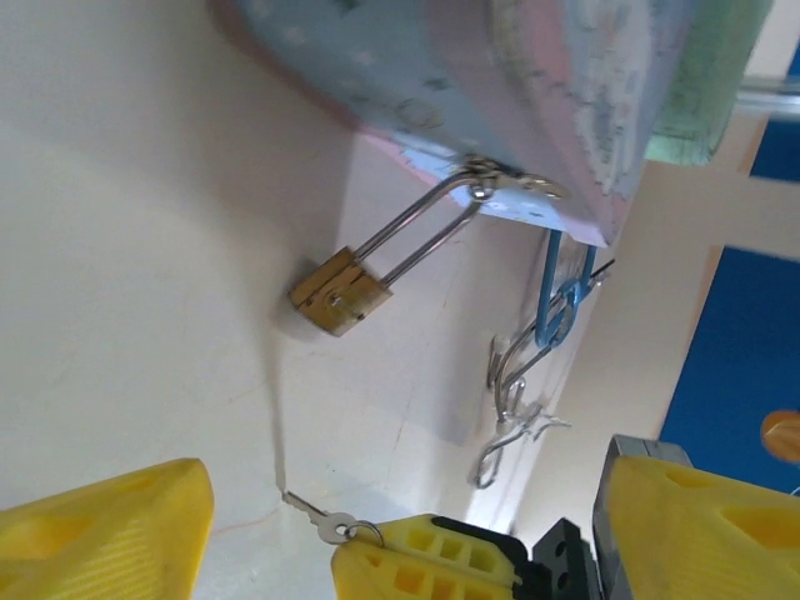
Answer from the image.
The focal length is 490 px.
how much further does the gripper need to advance to be level with the key located at (319, 515) The along-axis distance from the fingertips to the key located at (319, 515) works out to 8.1 centimeters.
how much further does the gripper need to advance to be level with the clasp located at (540, 185) The along-axis distance from the fingertips to the clasp located at (540, 185) works out to 8.2 centimeters.
how much further does the gripper need to advance to be level with the padlock located at (340, 291) The along-axis distance from the fingertips to the padlock located at (340, 291) works out to 7.3 centimeters.
can u tell if the key located at (319, 515) is left or right of gripper The key located at (319, 515) lies to the gripper's left.
Which way is the padlock located at (340, 291) from the fingertips, left or right, and how far? Lining my fingers up with the padlock located at (340, 291) takes a sideways move of 2.1 centimeters left.
Could you tell me how far to the left or right the clasp located at (540, 185) is from the fingers? The lateral move that lines the hand up with the clasp located at (540, 185) is 4.1 centimeters right.
image from the wrist: is it up or down to get on the clasp located at (540, 185) Judging by the wrist camera, the tool tip reaches alignment with the clasp located at (540, 185) by moving up.
In the gripper's own coordinates, how far up or down is the key located at (319, 515) from its approach axis? Viewed through the wrist-mounted camera, the key located at (319, 515) is displaced vertically from the gripper's boresight by 10.4 centimeters down.
